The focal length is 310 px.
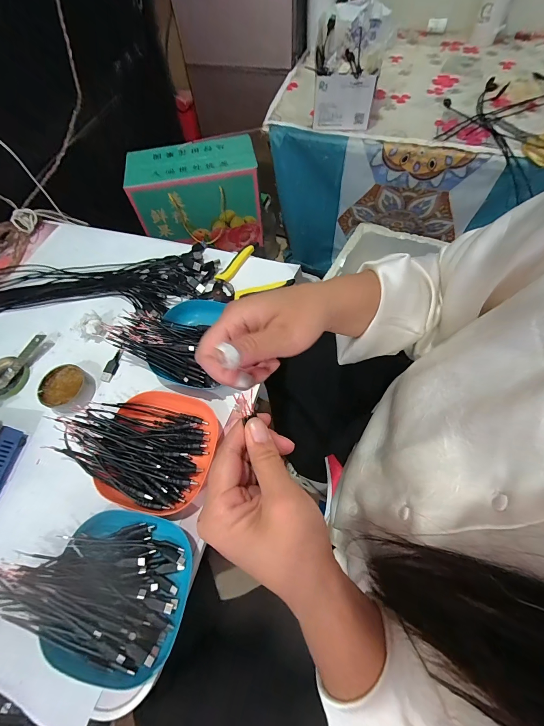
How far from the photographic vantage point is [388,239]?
0.816m

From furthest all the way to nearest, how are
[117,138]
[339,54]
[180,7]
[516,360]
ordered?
[117,138] → [180,7] → [339,54] → [516,360]

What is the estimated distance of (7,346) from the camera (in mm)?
485

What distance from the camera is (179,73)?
898 mm

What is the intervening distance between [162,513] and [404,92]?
1.010 m

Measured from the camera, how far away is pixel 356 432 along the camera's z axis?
1.616ft

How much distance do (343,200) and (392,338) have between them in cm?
60.5

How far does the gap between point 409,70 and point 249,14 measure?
1.379 ft

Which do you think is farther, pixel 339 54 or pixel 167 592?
pixel 339 54

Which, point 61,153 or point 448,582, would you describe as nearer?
point 448,582

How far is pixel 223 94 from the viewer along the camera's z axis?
36.68 inches

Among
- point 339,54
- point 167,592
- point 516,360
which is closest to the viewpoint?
point 516,360

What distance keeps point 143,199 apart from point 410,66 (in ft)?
2.542

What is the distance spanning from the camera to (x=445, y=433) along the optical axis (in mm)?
240

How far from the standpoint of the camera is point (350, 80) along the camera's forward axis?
598 millimetres

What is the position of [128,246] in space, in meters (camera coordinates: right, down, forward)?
(-0.264, -0.215, 0.565)

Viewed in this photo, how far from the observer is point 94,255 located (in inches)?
21.90

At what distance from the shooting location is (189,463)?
37.8cm

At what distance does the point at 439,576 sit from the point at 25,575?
1.226 feet

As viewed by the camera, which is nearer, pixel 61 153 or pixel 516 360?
pixel 516 360

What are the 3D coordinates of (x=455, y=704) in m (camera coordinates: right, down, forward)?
(0.104, 0.194, 0.175)

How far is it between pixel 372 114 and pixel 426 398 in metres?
0.739

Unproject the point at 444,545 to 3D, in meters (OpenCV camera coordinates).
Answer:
(0.116, 0.123, 0.206)
